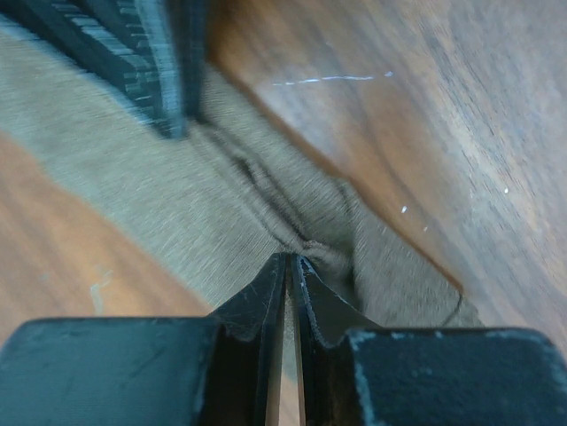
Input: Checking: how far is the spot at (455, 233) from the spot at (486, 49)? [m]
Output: Around 0.068 meters, point to point.
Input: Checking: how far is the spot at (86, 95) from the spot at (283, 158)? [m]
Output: Around 0.089 meters, point to point.
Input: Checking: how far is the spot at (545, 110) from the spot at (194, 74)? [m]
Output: Around 0.122 meters, point to point.
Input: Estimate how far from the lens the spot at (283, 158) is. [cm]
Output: Estimated at 14.3 centimeters.
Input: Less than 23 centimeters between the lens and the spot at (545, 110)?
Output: Yes
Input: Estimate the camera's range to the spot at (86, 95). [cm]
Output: Roughly 14.7 centimeters.
